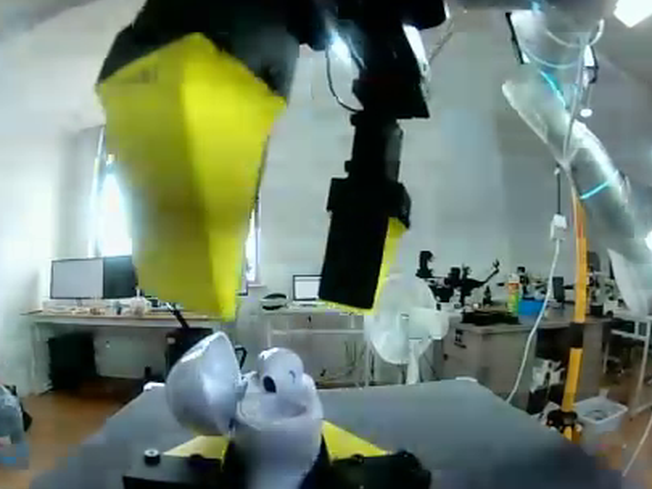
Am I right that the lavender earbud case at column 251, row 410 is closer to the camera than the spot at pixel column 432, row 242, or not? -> Yes.
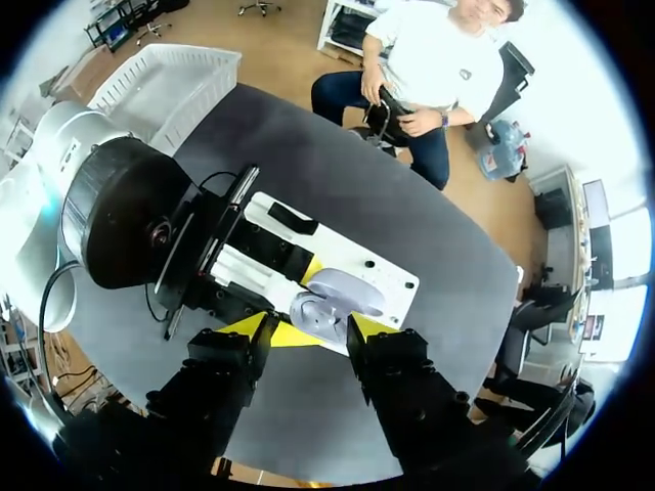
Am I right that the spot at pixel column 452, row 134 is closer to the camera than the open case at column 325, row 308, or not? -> No.
